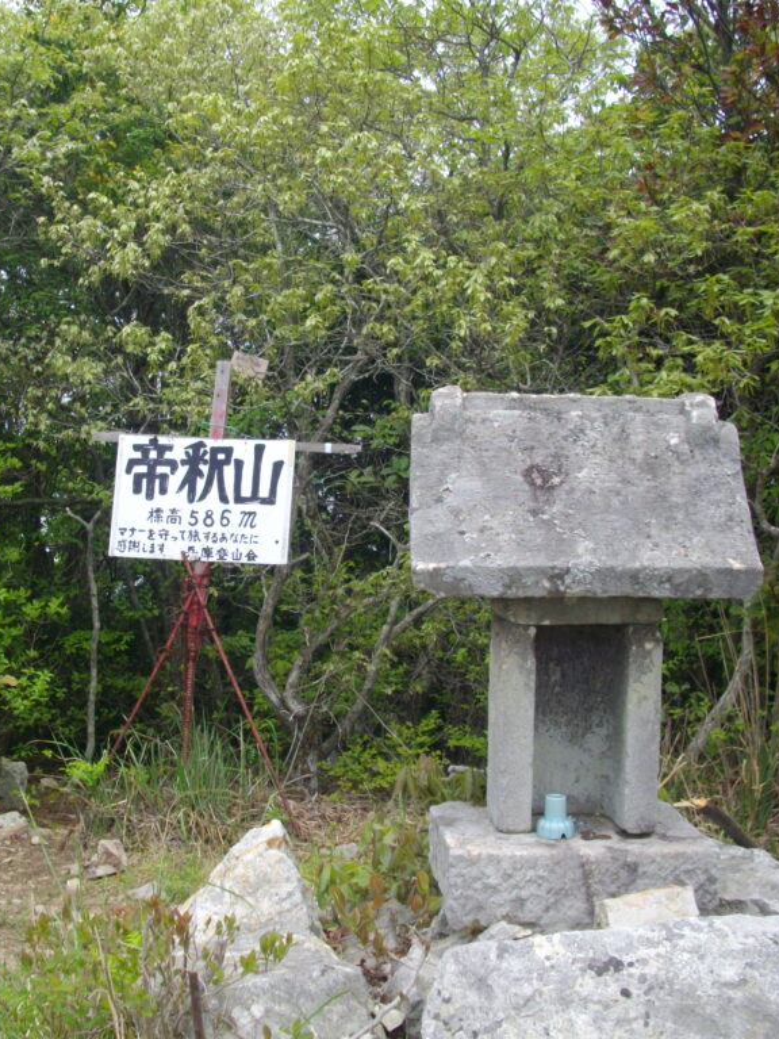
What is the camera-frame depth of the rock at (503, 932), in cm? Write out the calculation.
Opposite edges: (477, 935), (532, 932)
True size parallel to the image plane ≈ 10.9 cm
Size in the image = √((532 - 477)² + (935 - 932)²) = 55 px
Focal length ≈ 1480 px
Distance from the camera = focal length × true size / size in the image = 1480 × 10.9 / 55 = 293.3 cm
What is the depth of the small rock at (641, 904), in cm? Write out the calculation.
Opposite edges: (595, 914), (696, 901)
True size parallel to the image plane ≈ 20.3 cm
Size in the image = √((696 - 595)² + (914 - 901)²) = 102 px
Distance from the camera = focal length × true size / size in the image = 1480 × 20.3 / 102 = 294.5 cm
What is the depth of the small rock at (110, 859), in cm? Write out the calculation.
Opposite edges: (87, 862), (128, 862)
True size parallel to the image plane ≈ 12.2 cm
Size in the image = 128 - 87 = 41 px
Distance from the camera = focal length × true size / size in the image = 1480 × 12.2 / 41 = 440.4 cm
